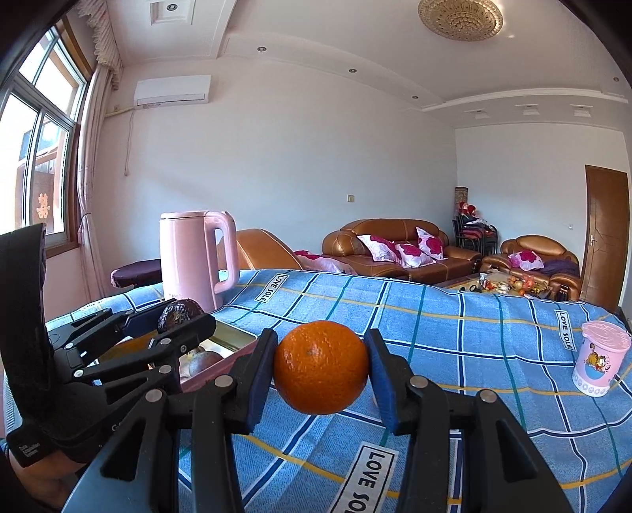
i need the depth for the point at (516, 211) Approximately 9.6 feet.
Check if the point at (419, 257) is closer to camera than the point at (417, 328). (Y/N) N.
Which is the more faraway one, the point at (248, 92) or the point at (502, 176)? The point at (502, 176).
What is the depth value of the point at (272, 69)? Approximately 6.6 feet.
